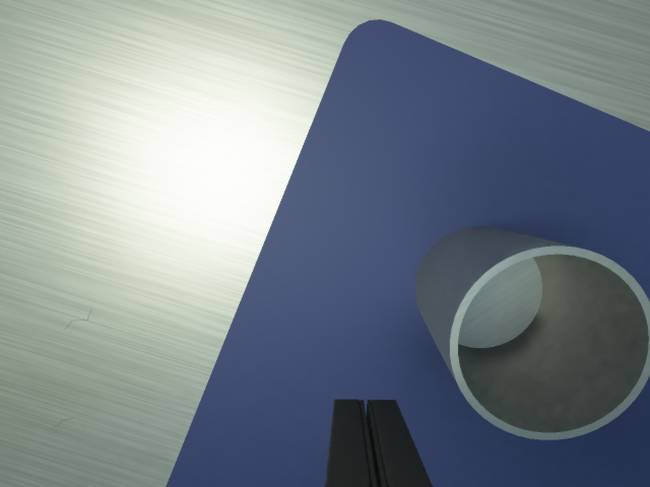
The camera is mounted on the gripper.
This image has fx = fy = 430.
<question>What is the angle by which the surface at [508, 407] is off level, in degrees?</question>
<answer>90</answer>
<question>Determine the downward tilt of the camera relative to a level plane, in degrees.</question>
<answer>82</answer>
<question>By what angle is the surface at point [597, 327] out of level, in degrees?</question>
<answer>89</answer>
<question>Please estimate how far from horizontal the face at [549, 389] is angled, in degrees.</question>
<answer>89</answer>
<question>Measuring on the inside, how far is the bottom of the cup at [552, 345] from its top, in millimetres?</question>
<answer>65</answer>
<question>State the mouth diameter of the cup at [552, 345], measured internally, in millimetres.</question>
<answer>53</answer>
